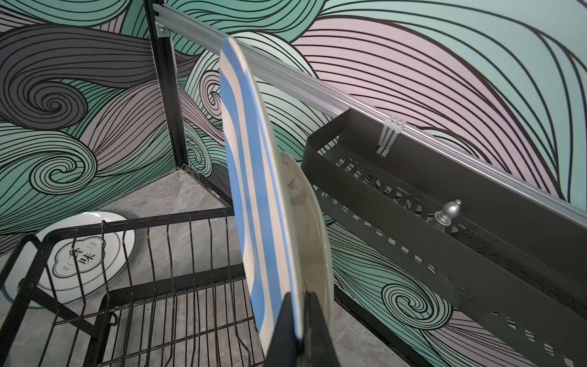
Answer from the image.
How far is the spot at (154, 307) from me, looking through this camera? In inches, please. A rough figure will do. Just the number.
16

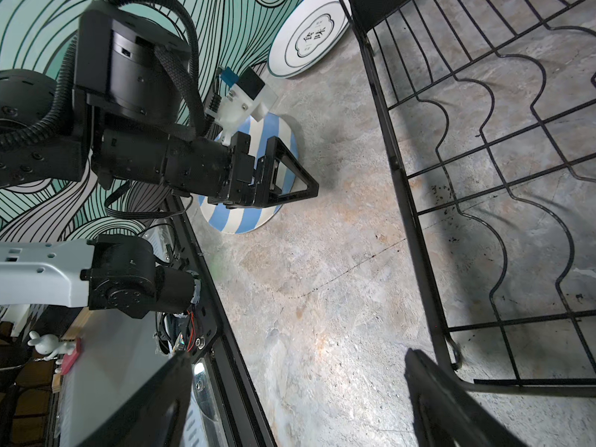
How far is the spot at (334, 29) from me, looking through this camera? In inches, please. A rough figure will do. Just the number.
17

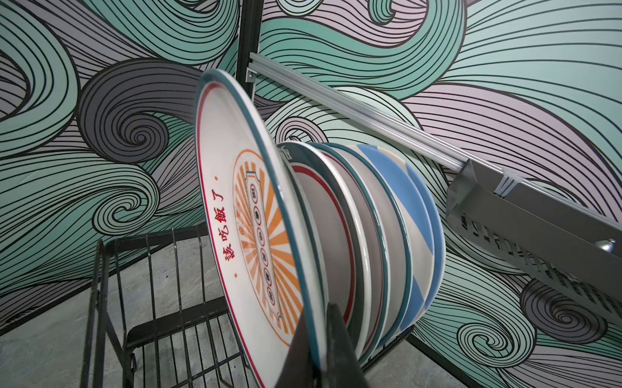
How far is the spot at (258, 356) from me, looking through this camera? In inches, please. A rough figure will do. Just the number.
7

